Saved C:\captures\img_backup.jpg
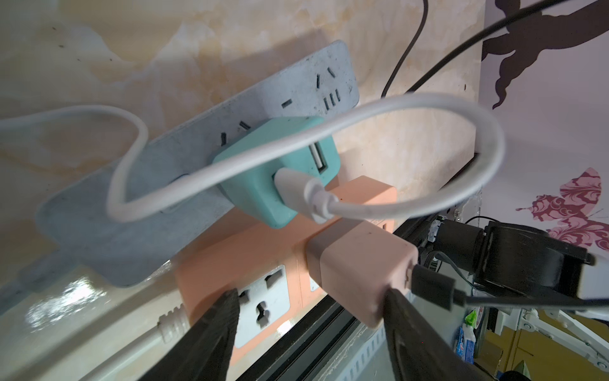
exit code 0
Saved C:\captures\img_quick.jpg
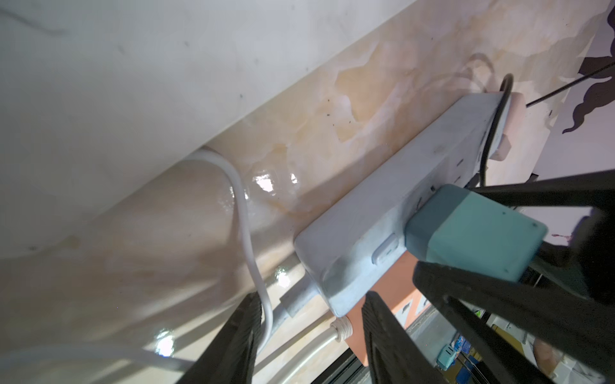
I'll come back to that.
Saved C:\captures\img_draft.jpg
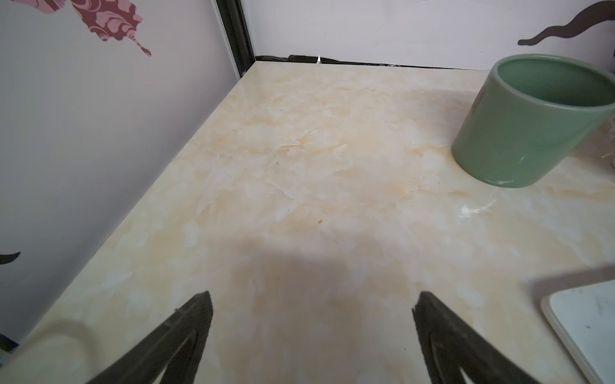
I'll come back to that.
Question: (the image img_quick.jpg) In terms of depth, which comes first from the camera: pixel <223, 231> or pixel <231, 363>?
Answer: Pixel <231, 363>

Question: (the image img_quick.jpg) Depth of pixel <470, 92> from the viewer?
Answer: 6.6in

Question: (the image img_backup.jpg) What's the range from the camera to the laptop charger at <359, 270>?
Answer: 3.8in

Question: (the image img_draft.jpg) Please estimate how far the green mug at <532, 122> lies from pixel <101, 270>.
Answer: 13.8in

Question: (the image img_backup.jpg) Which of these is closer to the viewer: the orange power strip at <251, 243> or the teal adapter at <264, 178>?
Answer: The teal adapter

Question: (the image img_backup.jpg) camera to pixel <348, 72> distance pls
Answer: 5.9in

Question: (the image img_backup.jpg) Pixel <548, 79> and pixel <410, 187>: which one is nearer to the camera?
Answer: Pixel <410, 187>

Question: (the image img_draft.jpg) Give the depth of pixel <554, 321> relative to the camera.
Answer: 5.1in

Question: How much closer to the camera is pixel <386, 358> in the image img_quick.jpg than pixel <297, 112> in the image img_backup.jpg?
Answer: 2.2in

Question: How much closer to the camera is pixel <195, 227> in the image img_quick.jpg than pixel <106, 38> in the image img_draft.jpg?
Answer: 5.8in

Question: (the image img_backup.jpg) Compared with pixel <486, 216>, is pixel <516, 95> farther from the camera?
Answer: No

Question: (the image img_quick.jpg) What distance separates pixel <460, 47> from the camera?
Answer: 5.4in

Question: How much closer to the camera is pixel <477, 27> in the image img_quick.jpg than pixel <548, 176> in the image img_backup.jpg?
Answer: 12.7in

